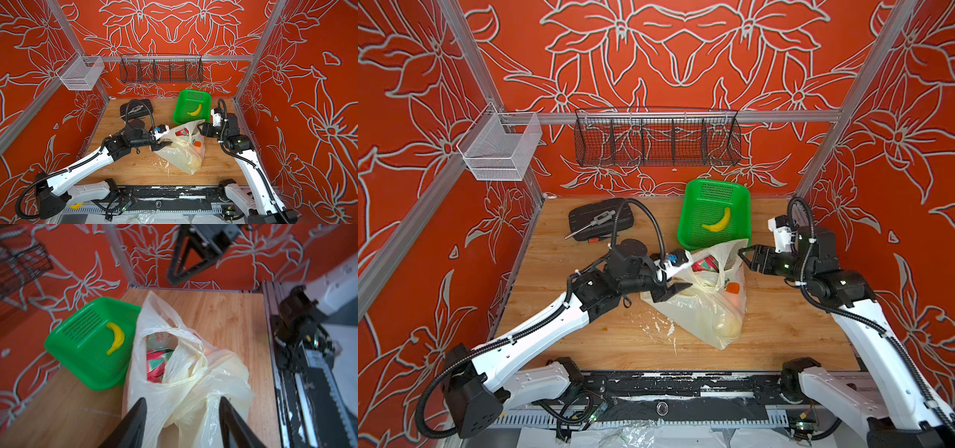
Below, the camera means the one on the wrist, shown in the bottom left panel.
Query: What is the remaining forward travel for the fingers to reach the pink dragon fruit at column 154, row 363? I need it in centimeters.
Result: About 15.8cm
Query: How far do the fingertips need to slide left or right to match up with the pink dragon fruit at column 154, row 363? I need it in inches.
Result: 2.2in to the left
